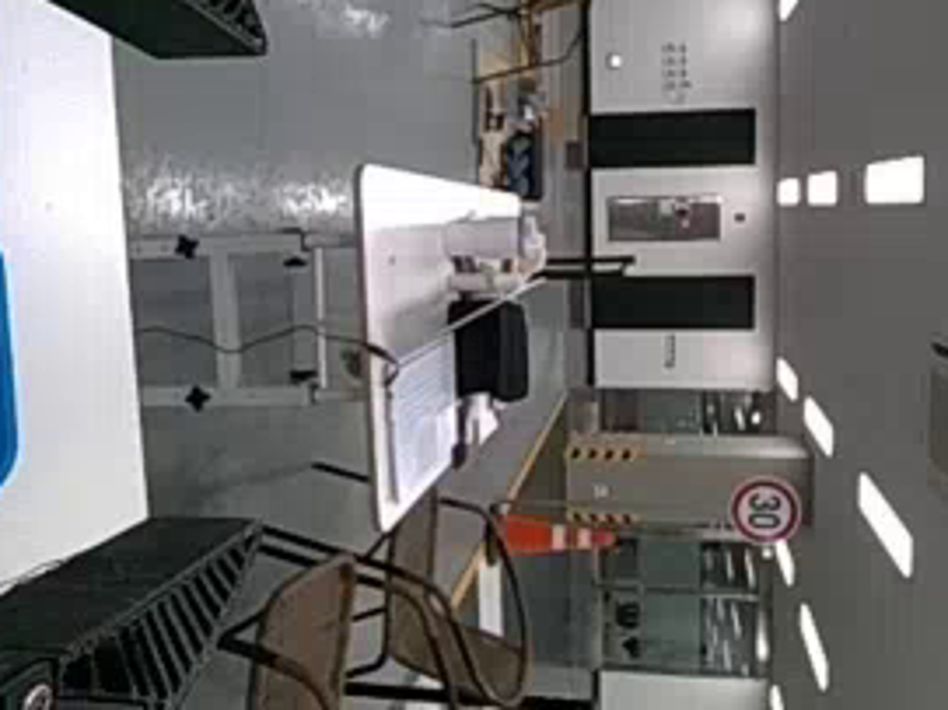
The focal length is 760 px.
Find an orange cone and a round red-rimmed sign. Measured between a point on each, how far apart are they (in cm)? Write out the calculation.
Orange cone: pixel (536, 536), depth ≈ 488.2 cm
Round red-rimmed sign: pixel (767, 501), depth ≈ 488.1 cm
Gap across the image ≈ 150.8 cm
Depth gap = 488.2 − 488.1 = 0.1 cm
Straight-line distance = √(gap across the image² + depth gap²) = √(150.8² + 0.1²) = 150.8 cm
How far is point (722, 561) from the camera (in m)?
9.69
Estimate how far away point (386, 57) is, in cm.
322.3
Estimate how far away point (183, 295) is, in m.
1.84
